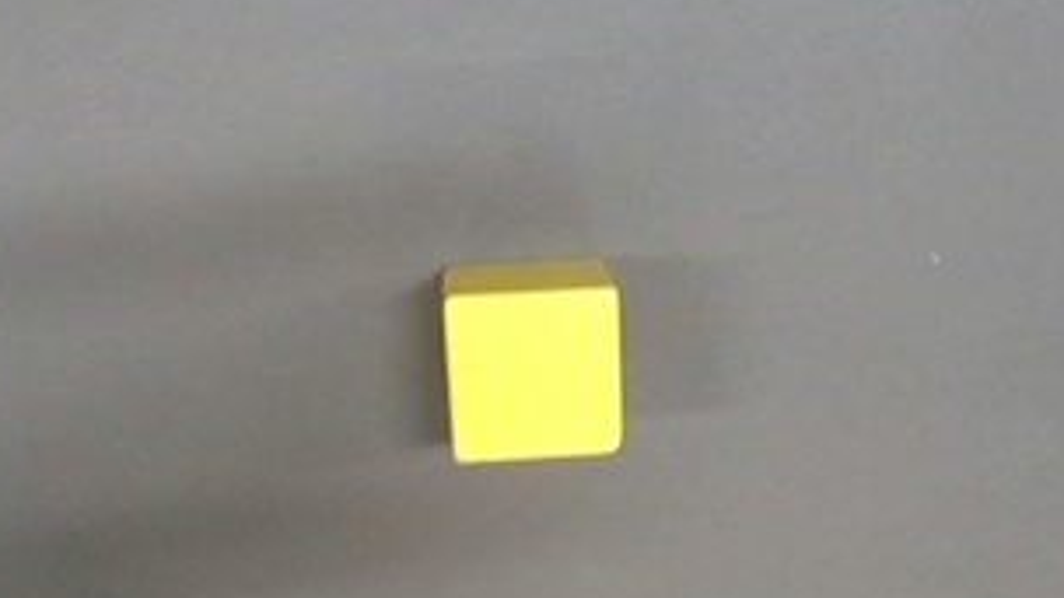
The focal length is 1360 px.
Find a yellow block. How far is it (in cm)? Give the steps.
Position in the image: (533, 365)
Edge pixels: (447, 368), (625, 357)
Apparent span = √((625 − 447)² + (368 − 357)²) = 178 px
Physical span ≈ 5.2 cm
Distance from the camera = focal length × physical span ÷ apparent span = 1360 × 5.2 ÷ 178 = 39.7 cm
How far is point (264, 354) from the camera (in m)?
0.435
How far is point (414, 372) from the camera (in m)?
0.439
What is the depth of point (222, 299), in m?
0.429
